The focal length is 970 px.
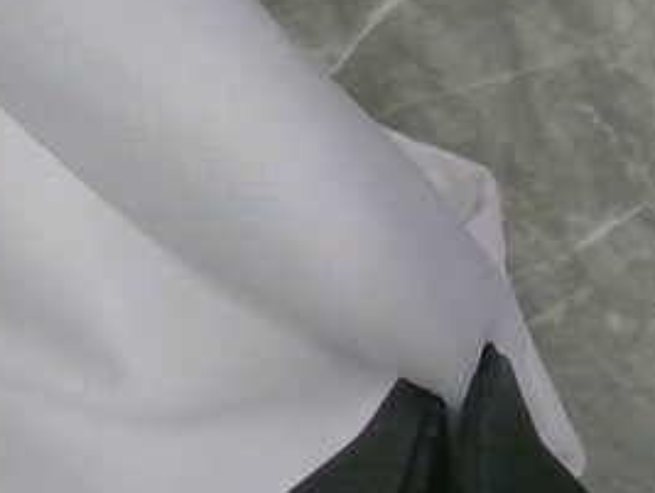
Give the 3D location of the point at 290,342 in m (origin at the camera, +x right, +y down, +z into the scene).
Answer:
(-0.006, 0.017, 0.172)

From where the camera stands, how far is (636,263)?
0.660ft

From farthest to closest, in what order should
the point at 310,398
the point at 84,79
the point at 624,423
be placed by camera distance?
the point at 624,423 > the point at 310,398 > the point at 84,79

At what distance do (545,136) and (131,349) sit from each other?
0.090 m

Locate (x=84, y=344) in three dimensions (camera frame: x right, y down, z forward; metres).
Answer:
(-0.041, 0.017, 0.177)

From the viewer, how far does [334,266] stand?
5.50 inches

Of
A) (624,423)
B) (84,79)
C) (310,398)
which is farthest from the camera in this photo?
(624,423)

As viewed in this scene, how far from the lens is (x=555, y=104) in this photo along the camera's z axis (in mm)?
195

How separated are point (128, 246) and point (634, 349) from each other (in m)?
0.107

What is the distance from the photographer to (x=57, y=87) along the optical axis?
0.450 ft

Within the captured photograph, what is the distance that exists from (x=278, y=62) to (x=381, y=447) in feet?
0.201

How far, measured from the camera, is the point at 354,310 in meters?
0.142

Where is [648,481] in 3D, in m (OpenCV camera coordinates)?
(0.072, 0.053, 0.209)

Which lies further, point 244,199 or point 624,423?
point 624,423

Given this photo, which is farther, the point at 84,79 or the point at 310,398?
the point at 310,398

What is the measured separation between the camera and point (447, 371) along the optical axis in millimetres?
132

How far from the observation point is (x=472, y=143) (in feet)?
0.638

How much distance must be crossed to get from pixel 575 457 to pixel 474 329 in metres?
0.074

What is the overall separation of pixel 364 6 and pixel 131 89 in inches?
2.71

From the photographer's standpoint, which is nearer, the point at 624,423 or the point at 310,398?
the point at 310,398

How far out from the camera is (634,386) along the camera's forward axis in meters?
0.205

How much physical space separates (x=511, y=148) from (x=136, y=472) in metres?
0.095

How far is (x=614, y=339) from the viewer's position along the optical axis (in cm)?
20.3
